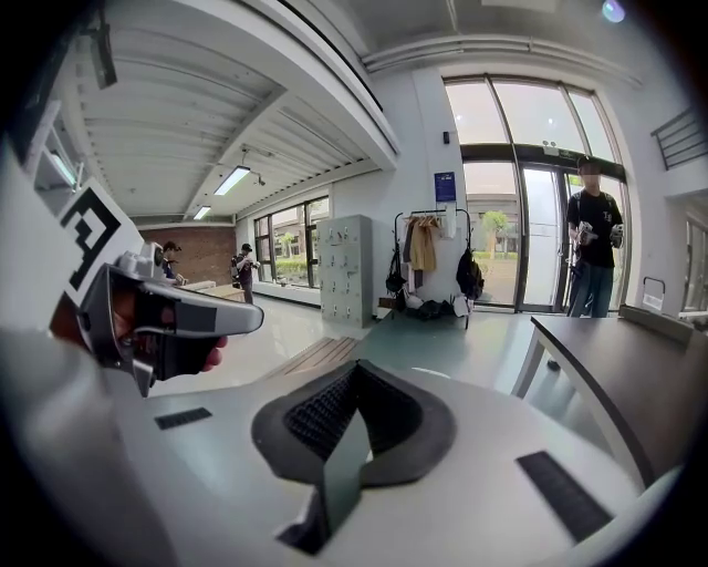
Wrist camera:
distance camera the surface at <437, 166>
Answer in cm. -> 210cm
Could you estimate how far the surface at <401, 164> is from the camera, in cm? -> 235cm
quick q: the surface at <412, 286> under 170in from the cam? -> Yep
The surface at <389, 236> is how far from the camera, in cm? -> 268cm
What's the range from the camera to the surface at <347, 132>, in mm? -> 1515mm
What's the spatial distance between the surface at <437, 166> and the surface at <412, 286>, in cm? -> 187cm
